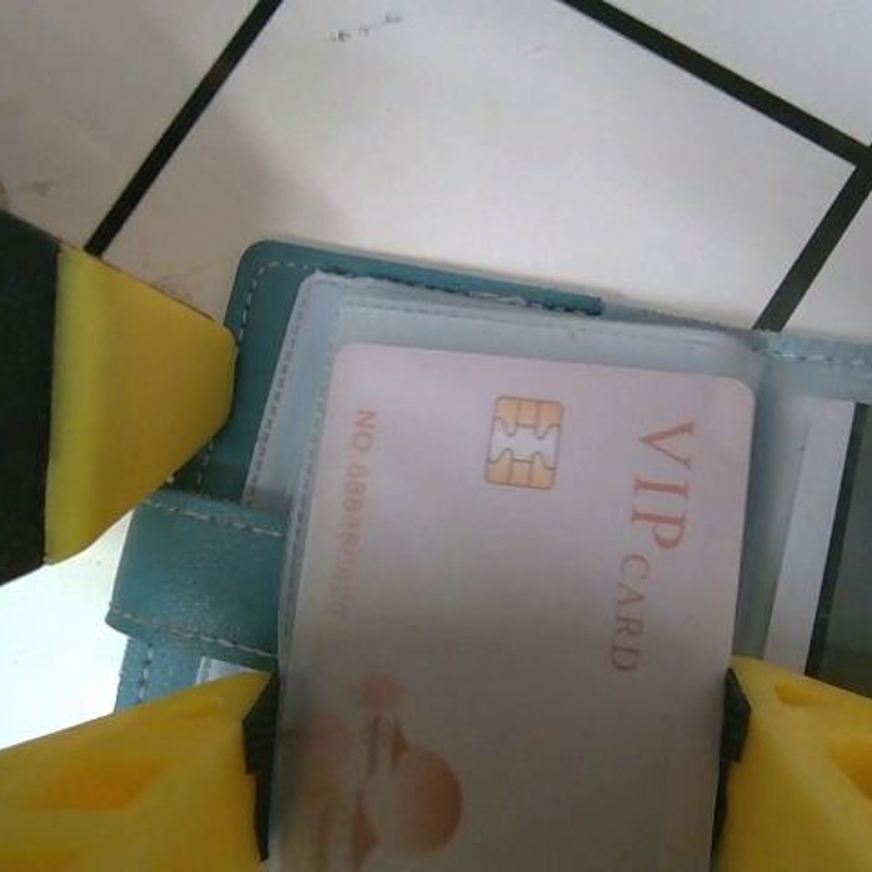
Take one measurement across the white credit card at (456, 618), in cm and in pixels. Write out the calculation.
True size ≈ 5.3 cm
Edges: (297, 604), (730, 644)
Apparent size = √((730 − 297)² + (644 − 604)²) = 435 px
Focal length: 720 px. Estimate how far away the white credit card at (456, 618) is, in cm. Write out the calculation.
Distance from the camera = focal length × true size ÷ apparent size = 720 × 5.3 ÷ 435 = 8.8 cm
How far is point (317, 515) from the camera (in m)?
0.093
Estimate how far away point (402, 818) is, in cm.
8.5
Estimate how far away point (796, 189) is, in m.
0.112
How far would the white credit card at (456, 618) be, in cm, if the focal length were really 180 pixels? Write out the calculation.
Distance from the camera = focal length × true size ÷ apparent size = 180 × 5.3 ÷ 435 = 2.2 cm
